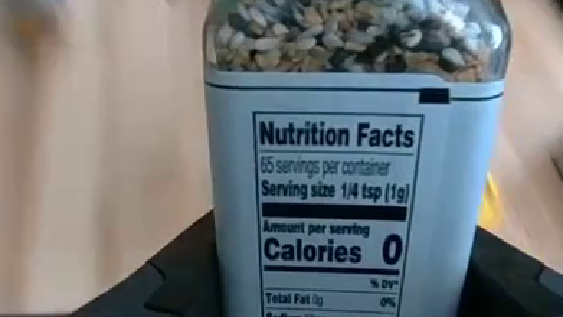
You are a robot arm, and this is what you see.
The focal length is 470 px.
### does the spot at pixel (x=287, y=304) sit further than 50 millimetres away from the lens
Yes.

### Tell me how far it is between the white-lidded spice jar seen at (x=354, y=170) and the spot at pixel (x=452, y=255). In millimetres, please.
22 millimetres.

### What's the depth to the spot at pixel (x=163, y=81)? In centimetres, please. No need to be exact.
37 centimetres.

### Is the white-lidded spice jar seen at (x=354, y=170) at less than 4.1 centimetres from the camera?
No.

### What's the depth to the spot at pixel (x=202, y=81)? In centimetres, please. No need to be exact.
37 centimetres.

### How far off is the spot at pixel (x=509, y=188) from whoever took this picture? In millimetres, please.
377 millimetres.

